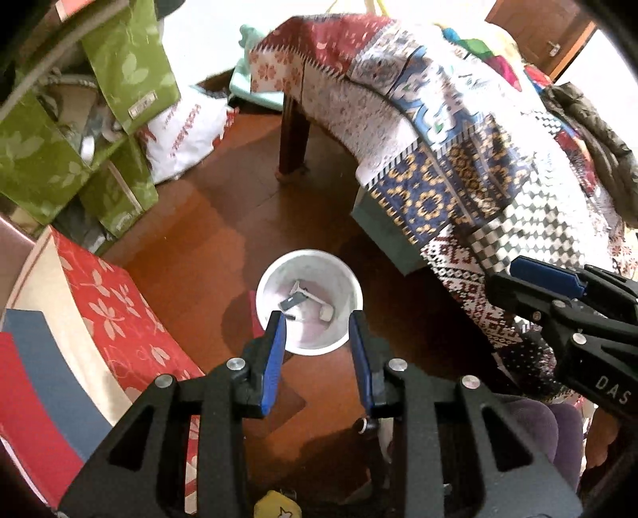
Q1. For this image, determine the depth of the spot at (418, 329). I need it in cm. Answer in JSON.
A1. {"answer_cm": 62.1}

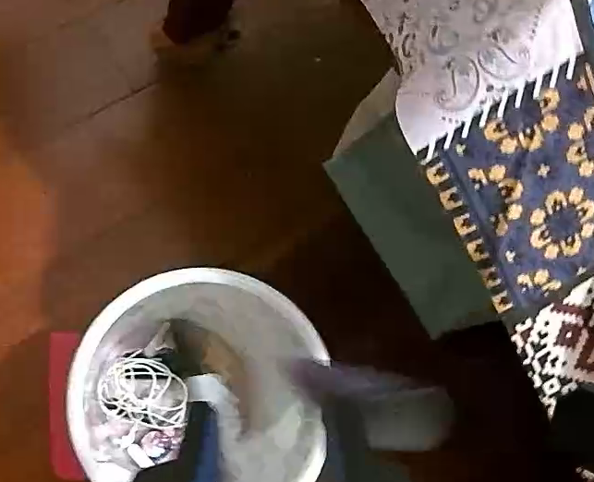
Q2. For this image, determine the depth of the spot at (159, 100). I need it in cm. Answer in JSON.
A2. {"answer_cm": 60.2}

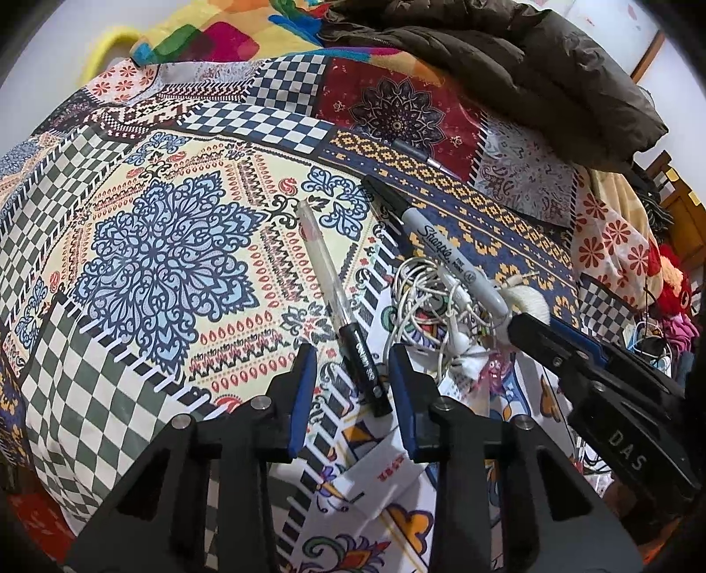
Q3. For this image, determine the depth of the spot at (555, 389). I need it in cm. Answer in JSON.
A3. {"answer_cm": 14.9}

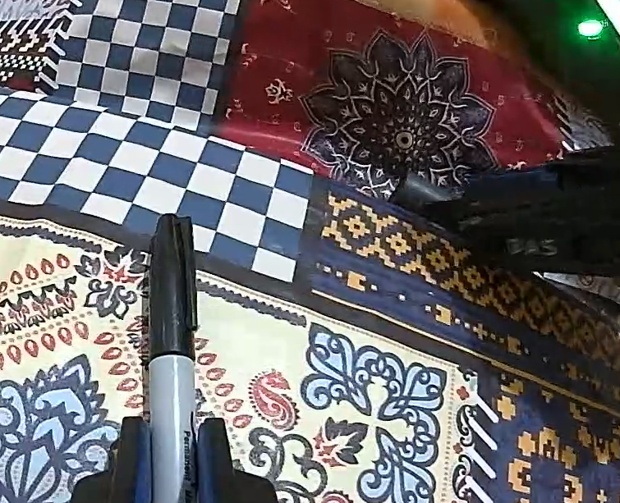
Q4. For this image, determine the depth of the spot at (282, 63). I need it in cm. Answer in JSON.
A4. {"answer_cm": 25.2}

